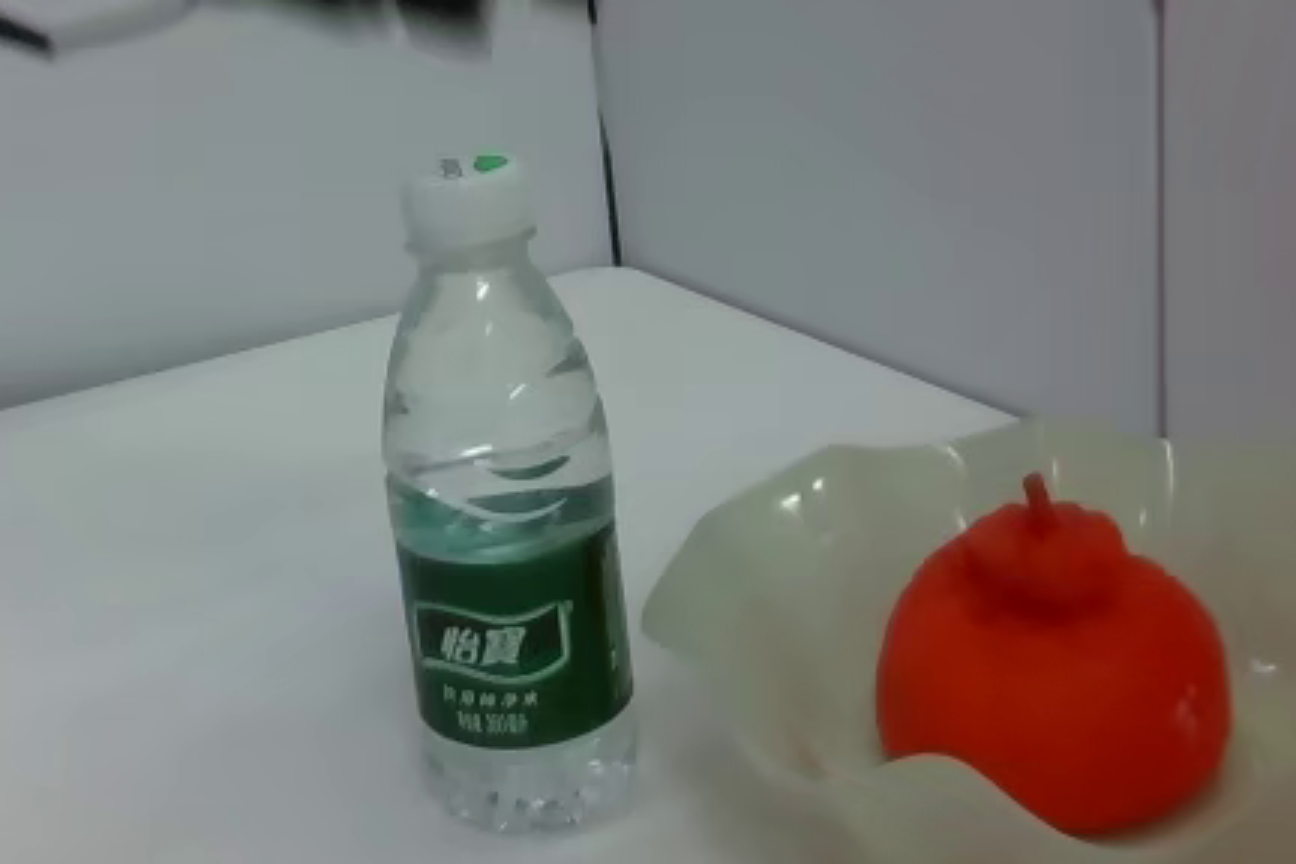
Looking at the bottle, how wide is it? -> about 0.059 m
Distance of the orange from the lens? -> about 0.446 m
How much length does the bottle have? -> about 0.176 m
